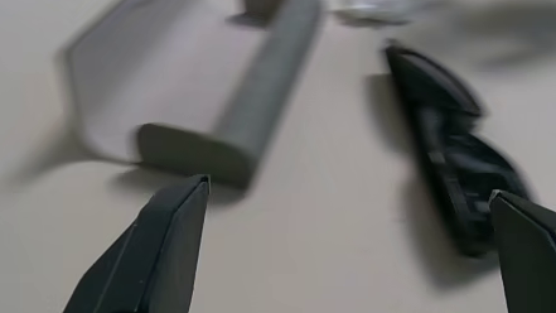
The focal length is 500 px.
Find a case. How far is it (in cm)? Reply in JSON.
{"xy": [204, 77], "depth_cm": 29.0}
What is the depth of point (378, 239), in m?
0.211
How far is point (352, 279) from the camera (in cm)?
19.5
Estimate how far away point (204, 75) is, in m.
0.292
